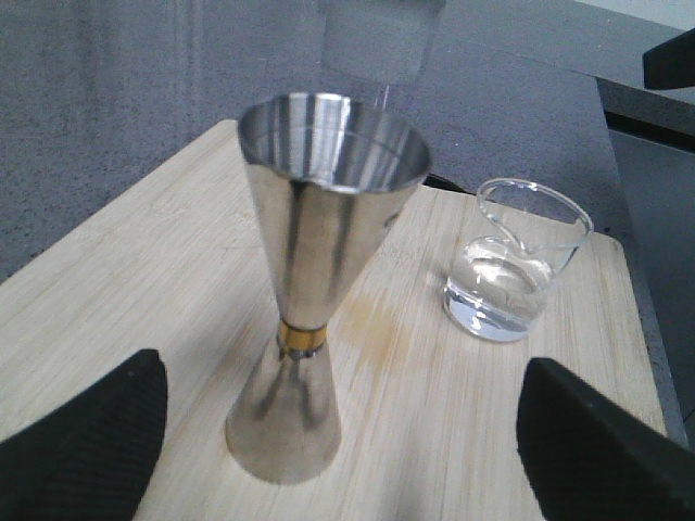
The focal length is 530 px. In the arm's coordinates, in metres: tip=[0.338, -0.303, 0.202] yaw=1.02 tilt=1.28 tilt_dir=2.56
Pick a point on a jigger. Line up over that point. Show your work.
Jigger: at (337, 165)
Where the gripper would land: below the image
Offset right in the image ≈ -0.006 m
Offset up in the image ≈ 0.054 m
Image right, in the arm's axes = (cos(yaw), sin(yaw)) = (cos(1.02), sin(1.02)) = (0.523, 0.852)
Image up, in the arm's axes = (-sin(yaw), cos(yaw)) = (-0.852, 0.523)
Move = offset right × image right + offset up × image up = -0.006 × (0.523, 0.852) + 0.054 × (-0.852, 0.523) = (-0.049, 0.023) m
New position = tip + move = (0.338, -0.303) + (-0.049, 0.023) = (0.289, -0.280) m
Length of the move = √((-0.049)² + 0.023²) = 0.054 m
Lined up already (within 0.02 m)? 0.054 ≥ 0.02, so no
